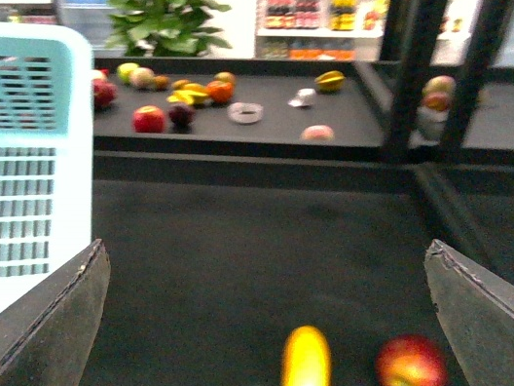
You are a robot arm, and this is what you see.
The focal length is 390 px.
how far do I still have to push forward to be even with the basket at pixel (5, 96)
Options: 7.6 inches | 22.5 inches | 13.1 inches
13.1 inches
Relative to my fingertips, how far to the side is the basket at pixel (5, 96)?
Options: left: 10.1 inches | right: 10.1 inches
left: 10.1 inches
